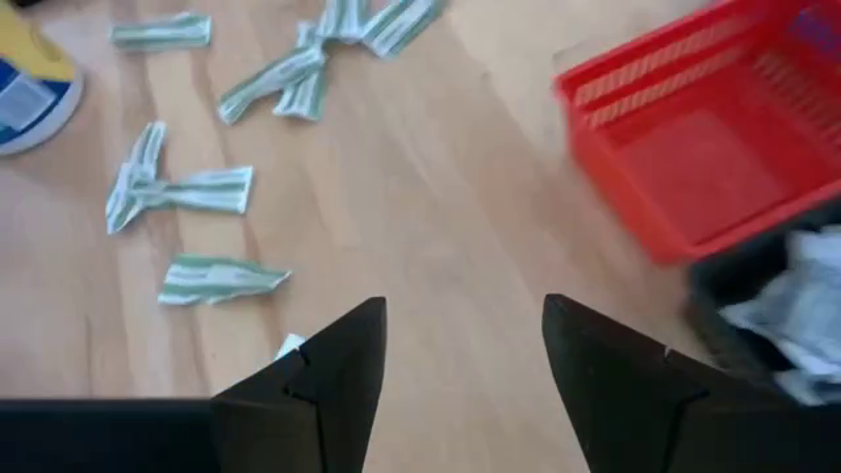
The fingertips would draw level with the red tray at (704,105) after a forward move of 177 mm.
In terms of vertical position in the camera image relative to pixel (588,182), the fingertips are further down.
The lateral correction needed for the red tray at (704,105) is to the right.
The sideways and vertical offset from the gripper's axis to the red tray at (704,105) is 163 mm right and 42 mm up.
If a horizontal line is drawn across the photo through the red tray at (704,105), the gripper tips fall below it.
